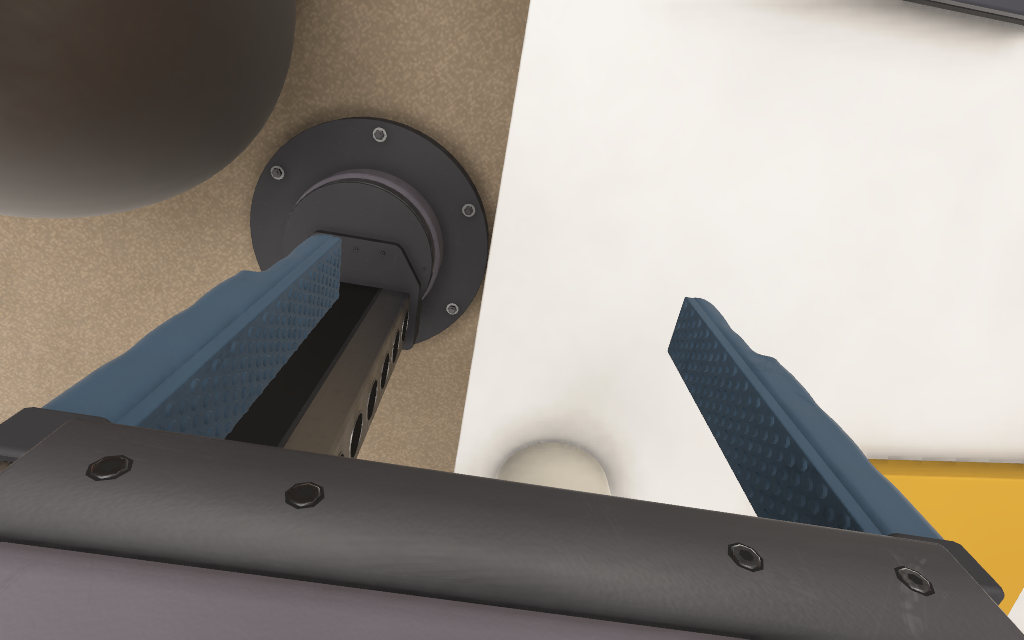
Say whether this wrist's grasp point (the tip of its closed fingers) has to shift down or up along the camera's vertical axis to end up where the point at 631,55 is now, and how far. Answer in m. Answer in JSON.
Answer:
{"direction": "up", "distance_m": 0.165}

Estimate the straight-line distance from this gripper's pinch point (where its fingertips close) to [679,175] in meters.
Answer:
0.238

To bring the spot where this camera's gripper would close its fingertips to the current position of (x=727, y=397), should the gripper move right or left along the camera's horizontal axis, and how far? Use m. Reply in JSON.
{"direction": "right", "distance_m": 0.064}

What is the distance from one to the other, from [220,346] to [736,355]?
138 mm

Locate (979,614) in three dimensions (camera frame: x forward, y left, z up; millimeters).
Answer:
(71, -61, -38)

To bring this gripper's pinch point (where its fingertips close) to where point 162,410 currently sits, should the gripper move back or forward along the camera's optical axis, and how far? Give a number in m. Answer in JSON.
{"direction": "back", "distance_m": 0.109}

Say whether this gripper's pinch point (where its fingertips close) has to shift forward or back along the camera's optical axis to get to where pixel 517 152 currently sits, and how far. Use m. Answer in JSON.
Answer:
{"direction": "forward", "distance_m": 0.177}

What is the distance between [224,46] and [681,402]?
2.001 ft

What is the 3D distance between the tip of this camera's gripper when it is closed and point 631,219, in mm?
224

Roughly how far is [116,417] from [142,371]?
0.048 ft

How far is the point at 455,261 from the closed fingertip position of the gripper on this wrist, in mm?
928

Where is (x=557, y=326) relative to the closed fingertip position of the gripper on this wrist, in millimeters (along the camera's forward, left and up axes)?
(231, -37, -14)

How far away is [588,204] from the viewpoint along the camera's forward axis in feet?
1.310

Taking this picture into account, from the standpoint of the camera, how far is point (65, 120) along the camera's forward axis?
54.7cm

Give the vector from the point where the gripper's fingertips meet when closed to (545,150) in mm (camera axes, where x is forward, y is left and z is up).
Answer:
(176, -24, 110)

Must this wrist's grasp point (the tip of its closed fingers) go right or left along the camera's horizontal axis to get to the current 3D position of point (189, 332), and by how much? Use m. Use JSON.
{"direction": "left", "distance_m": 0.070}

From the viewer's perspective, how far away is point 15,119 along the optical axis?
0.530 metres

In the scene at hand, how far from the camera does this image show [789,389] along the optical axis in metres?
0.147

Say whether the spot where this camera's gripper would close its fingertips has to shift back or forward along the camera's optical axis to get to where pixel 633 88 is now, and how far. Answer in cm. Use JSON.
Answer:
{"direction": "forward", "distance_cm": 15.9}

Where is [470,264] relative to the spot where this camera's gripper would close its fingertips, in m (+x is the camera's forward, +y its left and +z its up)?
(0.916, 0.085, 0.105)
